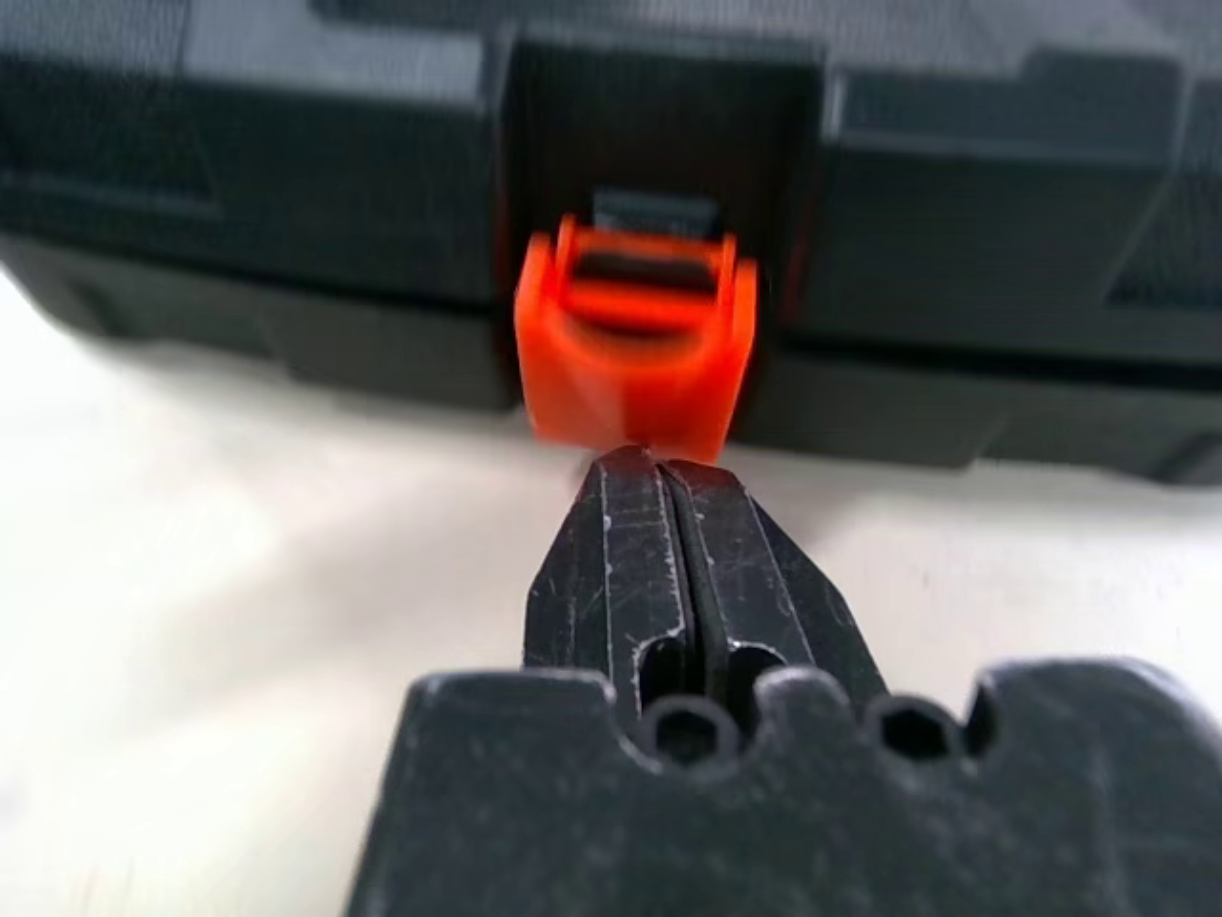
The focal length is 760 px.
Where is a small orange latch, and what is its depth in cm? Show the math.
Pixel: (634, 323)
Endpoints: (517, 323), (750, 354)
Apparent size = sqrt((750 - 517)^2 + (354 - 323)^2) = 235 px
Actual size ≈ 2.8 cm
Distance from the camera = focal length * actual size / apparent size = 760 * 2.8 / 235 = 9.1 cm
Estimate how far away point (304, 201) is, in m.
0.09
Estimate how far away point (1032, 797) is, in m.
0.04
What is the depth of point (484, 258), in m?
0.09
